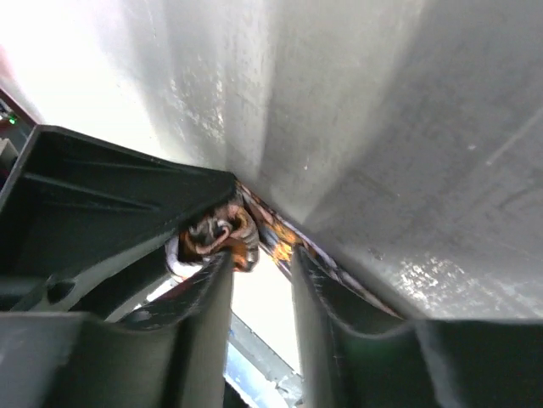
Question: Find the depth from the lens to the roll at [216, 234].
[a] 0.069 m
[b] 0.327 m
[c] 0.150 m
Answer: [c]

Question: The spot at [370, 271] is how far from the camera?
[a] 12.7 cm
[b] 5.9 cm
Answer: [a]

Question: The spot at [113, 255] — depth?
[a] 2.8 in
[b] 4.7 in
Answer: [b]

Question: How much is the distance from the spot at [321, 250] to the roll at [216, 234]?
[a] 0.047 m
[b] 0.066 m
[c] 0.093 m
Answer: [a]

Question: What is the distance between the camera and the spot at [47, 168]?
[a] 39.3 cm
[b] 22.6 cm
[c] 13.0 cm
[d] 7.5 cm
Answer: [c]

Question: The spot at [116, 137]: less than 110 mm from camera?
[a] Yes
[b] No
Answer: [b]

